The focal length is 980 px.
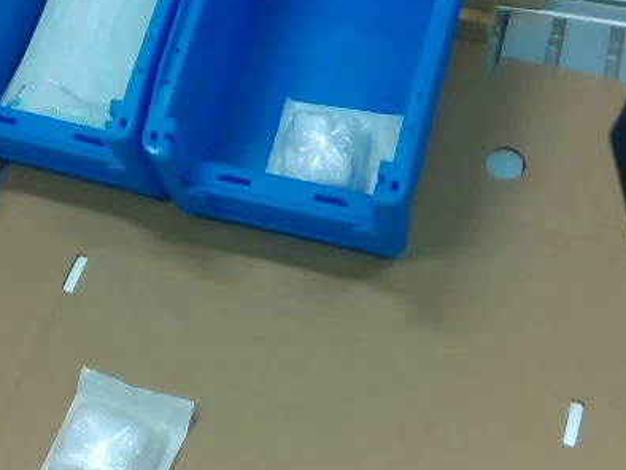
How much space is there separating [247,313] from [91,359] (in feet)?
0.327

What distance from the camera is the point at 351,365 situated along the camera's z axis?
58.8cm

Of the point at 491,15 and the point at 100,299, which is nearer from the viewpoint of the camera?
the point at 100,299

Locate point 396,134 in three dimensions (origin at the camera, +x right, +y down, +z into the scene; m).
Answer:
(0.054, -0.065, 0.640)

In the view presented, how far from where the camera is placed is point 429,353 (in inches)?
23.26

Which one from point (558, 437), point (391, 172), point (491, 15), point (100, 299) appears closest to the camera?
point (391, 172)

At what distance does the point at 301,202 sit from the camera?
1.892 feet

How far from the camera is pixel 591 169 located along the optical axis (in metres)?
0.651

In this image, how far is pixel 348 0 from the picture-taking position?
0.688 metres

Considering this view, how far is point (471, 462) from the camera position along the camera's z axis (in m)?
0.558

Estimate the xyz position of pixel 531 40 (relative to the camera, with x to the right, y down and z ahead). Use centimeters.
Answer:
(15.3, -13.8, 71.1)

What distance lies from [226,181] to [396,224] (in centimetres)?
10.6

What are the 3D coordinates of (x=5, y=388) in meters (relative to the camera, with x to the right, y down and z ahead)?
(-0.187, 0.093, 0.587)

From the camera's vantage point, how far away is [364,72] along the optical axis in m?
0.667

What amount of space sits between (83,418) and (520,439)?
24.6cm

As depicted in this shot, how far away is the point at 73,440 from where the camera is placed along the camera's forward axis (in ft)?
1.762

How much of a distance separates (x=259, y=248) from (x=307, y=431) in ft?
0.411

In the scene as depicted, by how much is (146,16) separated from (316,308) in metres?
0.241

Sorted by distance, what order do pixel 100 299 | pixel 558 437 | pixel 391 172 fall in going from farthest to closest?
pixel 100 299, pixel 558 437, pixel 391 172

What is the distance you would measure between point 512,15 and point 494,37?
0.082 ft

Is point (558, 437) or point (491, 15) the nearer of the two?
point (558, 437)

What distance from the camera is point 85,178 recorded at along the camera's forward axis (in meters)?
0.659

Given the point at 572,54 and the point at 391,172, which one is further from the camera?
the point at 572,54
